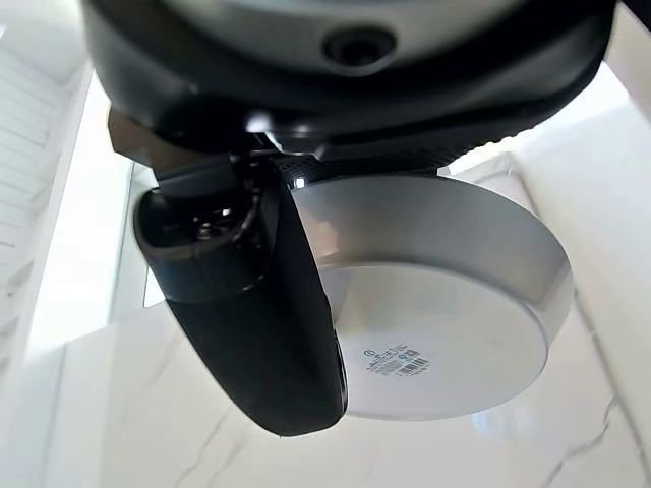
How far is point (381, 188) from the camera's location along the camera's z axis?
4.46 inches

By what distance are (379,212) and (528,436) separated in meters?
0.760

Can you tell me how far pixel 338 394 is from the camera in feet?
0.255

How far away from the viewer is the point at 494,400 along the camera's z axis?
0.165m

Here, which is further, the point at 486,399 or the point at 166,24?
the point at 486,399

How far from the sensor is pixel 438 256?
0.107 meters

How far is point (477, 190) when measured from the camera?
0.114m

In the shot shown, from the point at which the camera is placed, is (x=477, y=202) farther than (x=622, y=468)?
No

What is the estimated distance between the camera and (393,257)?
0.107m

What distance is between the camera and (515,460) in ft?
2.063

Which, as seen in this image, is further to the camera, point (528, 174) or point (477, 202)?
point (528, 174)

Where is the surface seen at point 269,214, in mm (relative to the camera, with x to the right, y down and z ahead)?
(-10, -7, 54)

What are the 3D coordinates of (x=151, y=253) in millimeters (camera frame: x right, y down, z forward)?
(-30, 0, 51)

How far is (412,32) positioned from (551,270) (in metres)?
0.119

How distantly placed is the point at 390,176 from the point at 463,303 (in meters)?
0.056

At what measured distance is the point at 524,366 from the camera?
14.0cm

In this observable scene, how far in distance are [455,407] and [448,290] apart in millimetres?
103
